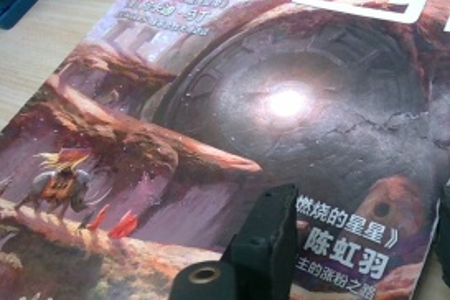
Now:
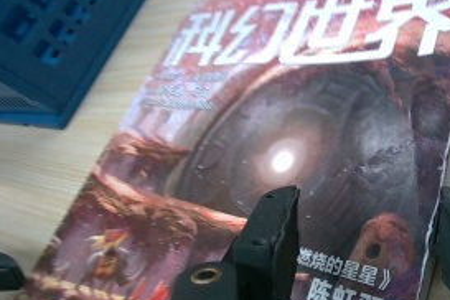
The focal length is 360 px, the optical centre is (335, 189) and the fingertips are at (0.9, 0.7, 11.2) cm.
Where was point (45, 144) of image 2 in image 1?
out of view
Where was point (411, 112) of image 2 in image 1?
[432, 84]
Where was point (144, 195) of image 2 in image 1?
[114, 116]
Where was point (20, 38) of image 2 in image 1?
out of view
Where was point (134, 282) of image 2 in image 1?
[94, 208]
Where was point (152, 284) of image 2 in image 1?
[118, 212]
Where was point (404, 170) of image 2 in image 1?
[420, 137]
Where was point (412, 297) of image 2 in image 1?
[419, 258]
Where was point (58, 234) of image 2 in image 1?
out of view
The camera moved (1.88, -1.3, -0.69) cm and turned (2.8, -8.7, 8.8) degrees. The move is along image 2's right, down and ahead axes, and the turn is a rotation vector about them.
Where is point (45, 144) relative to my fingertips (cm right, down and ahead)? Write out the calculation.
Match in image 1: out of view, so can't triangulate
Depth ~ 23.9 cm
Right of the camera ~ -19.5 cm
Down from the camera ~ -3.0 cm
Offset = (right, down, depth) - fingertips = (-19.5, -3.0, 23.9) - (0.9, 0.7, 11.2) = (-20.4, -3.7, 12.7) cm
Would closing now pinch that exact spot? no
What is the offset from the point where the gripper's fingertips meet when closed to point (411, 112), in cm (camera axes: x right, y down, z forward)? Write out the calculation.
Match in image 1: (432, 84)
Lens distortion: small
Corrected for the turn = (432, 84) rotated by (-2.8, 8.7, -8.8) degrees = (475, 80)
Parallax in x = 475 - 411 = 64 px
Pixels from centre = 475 - 335 = 140 px
Depth = (focal length * move right - pixels from centre * move ahead) / parallax = (360 * 1.88 - 140 * (-0.69)) / 64 = (676.8 - (-96.6)) / 64 = 773.4 / 64 = 12.1 cm
Right of the camera = (x - centre x) * depth / focal length = (411 - 335) * 12.1 / 360 = 2.6 cm
Down from the camera = (y - centre y) * depth / focal length = (112 - 189) * 12.1 / 360 = -2.6 cm
Offset = (right, down, depth) - fingertips = (2.6, -2.6, 12.1) - (0.9, 0.7, 11.2) = (1.7, -3.3, 0.9) cm
Would closing now pinch that exact spot? no
